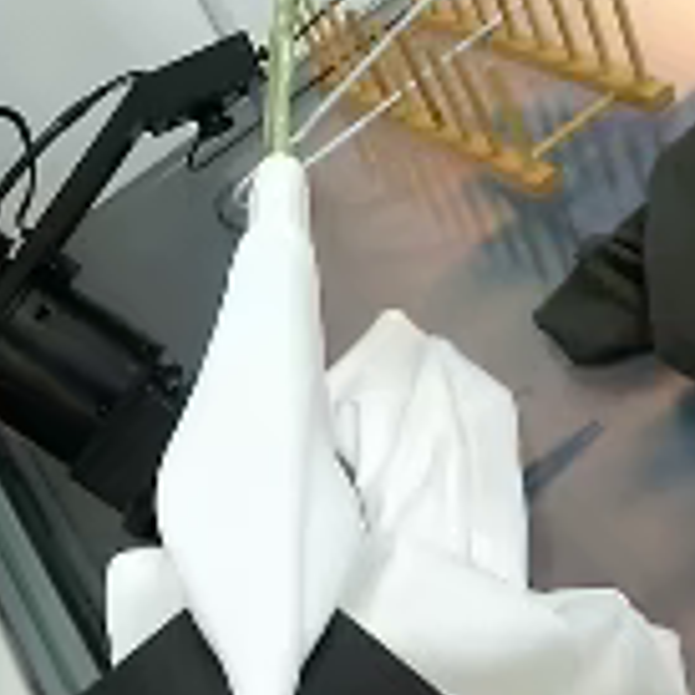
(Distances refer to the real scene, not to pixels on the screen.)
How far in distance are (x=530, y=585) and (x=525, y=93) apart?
0.53 metres

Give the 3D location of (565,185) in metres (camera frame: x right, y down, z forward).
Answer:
(0.159, -0.118, 0.886)

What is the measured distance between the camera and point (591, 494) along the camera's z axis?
2.114 feet

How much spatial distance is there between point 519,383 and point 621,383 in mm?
65

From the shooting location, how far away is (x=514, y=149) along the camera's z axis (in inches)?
37.38

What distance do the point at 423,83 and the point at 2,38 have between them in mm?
439

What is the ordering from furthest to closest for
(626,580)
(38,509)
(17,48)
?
(17,48) > (38,509) > (626,580)

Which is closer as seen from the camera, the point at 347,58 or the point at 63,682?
the point at 63,682

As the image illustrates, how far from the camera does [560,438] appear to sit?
68.6 cm

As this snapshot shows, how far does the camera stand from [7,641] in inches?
28.69

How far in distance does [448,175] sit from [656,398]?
34.2cm

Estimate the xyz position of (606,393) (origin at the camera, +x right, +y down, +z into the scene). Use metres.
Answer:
(0.152, 0.028, 0.701)

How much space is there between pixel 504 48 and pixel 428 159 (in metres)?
0.16

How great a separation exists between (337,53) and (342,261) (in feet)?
1.22

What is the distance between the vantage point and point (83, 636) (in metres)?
0.71

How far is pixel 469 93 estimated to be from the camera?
1.02 meters

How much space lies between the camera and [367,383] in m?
0.74

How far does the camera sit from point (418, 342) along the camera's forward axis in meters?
0.76

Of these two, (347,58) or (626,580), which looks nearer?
(626,580)

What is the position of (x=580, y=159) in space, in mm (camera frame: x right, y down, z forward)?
(172, -138, 903)

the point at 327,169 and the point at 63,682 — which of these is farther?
the point at 327,169

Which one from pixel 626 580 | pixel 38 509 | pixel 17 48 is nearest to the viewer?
pixel 626 580

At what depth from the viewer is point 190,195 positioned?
113.5 centimetres
